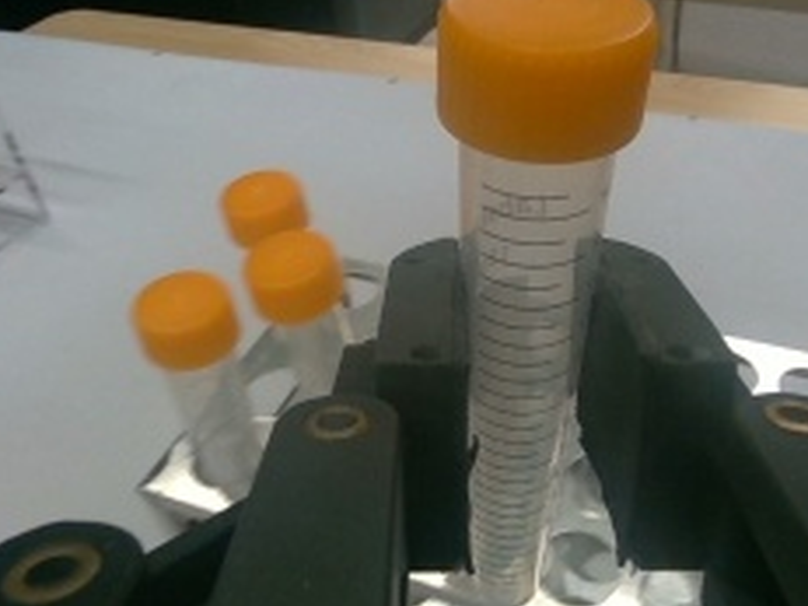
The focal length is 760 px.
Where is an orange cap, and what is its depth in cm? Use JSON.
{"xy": [187, 331], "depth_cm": 15.5}
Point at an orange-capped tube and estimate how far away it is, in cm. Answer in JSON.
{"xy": [508, 89], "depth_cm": 6.5}
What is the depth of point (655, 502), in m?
0.08
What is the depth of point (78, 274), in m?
0.38
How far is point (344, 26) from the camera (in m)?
1.68
